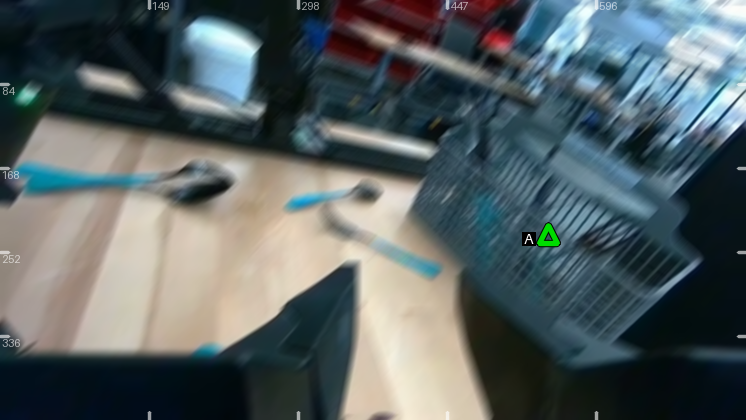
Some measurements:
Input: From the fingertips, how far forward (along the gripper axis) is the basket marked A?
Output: Approx. 28.8 cm.
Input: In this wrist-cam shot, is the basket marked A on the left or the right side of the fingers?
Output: Right.
